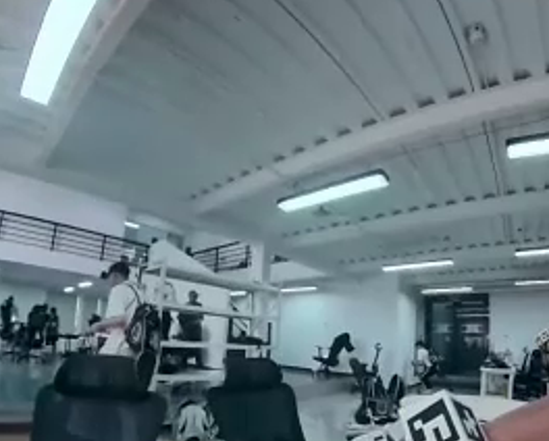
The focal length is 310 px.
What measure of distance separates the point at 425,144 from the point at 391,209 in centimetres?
147.8

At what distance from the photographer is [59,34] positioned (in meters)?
1.332

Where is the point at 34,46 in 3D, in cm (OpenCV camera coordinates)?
(-120.7, -99.7, 136.3)

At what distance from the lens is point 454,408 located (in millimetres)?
260

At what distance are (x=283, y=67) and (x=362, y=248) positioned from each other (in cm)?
344.2

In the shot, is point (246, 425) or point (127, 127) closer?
point (246, 425)

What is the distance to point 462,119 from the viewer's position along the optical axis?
2.209 metres

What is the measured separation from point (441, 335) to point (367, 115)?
166.27 inches

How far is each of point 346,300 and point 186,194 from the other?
10.241ft

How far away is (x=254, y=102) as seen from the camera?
248.4cm

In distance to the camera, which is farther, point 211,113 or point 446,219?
point 446,219

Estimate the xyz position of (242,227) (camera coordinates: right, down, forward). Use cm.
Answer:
(-46.1, 9.8, 457.7)

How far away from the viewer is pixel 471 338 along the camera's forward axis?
468.6cm

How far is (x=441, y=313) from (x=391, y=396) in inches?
121.60

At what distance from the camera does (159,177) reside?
3.558m

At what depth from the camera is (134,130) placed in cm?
273.3

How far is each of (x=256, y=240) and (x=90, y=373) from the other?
12.297 ft

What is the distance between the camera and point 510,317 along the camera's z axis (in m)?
4.552

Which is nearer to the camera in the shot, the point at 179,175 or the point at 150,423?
the point at 150,423

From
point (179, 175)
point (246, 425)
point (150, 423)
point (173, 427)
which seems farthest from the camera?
point (179, 175)

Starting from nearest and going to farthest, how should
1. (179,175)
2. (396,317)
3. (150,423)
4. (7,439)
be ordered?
(150,423) < (7,439) < (179,175) < (396,317)

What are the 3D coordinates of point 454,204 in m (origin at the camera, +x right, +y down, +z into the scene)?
(2.258, -0.270, 3.831)

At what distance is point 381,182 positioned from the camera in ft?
9.095
